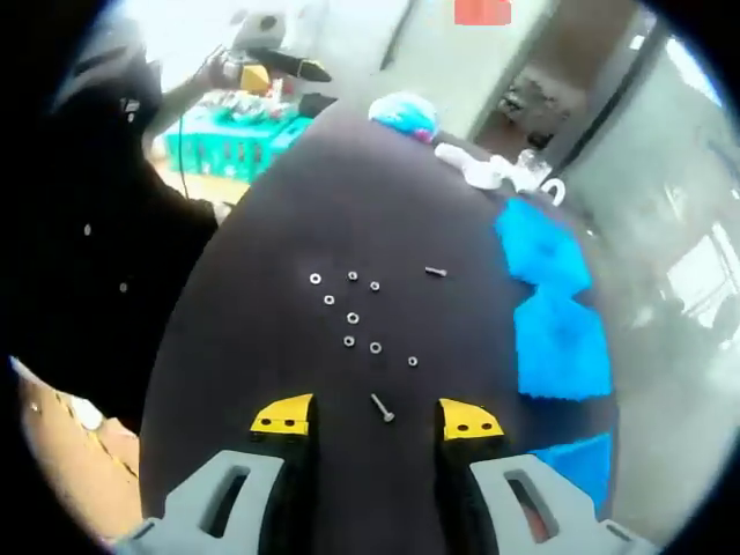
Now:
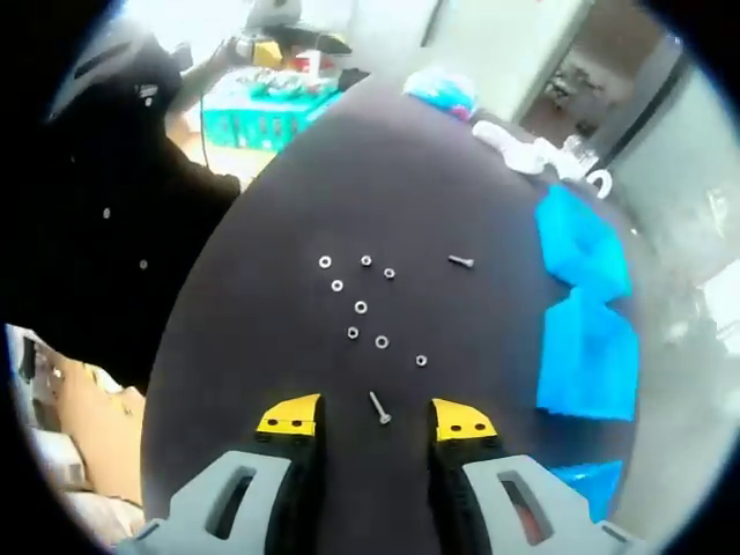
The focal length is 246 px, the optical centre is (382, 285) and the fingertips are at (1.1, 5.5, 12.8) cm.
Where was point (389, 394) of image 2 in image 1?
[387, 394]
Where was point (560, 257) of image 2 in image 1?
[522, 261]
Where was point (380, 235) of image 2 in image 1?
[361, 251]
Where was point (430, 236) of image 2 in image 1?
[407, 251]
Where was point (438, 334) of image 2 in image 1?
[425, 337]
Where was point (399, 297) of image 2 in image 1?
[386, 307]
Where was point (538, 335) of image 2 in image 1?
[510, 332]
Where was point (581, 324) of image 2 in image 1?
[550, 318]
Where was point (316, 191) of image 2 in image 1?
[300, 212]
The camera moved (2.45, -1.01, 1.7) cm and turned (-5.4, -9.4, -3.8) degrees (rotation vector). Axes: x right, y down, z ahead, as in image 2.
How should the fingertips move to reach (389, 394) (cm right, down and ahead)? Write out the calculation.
Same point in image 1: (387, 394)
Lens distortion: small
Corrected for the turn = (387, 394) rotated by (5.4, 9.4, 3.8) degrees = (421, 370)
Disparity in x = 421 - 389 = 32 px
Pixels from centre = 421 - 382 = 39 px
Depth = (focal length * move right - pixels from centre * move ahead) / disparity = (246 * 2.45 - 39 * 1.7) / 32 = (602.7 - 66.3) / 32 = 536.4 / 32 = 16.8 cm
Right of the camera: about 0.5 cm
Down from the camera: about 8.1 cm
Offset = (right, down, depth) - fingertips = (0.5, 8.1, 16.8) - (1.1, 5.5, 12.8) = (-0.6, 2.6, 4.0) cm
If I closed now, would that point be between the fingertips? no
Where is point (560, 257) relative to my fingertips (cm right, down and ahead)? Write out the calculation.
Same point in image 1: (522, 261)
Lens distortion: too large to triangulate
Estimated depth: about 23.0 cm
Right of the camera: about 20.7 cm
Down from the camera: about -3.2 cm
Offset = (right, down, depth) - fingertips = (20.7, -3.2, 23.0) - (1.1, 5.5, 12.8) = (19.6, -8.7, 10.2) cm
If I closed now, would that point be between the fingertips? no
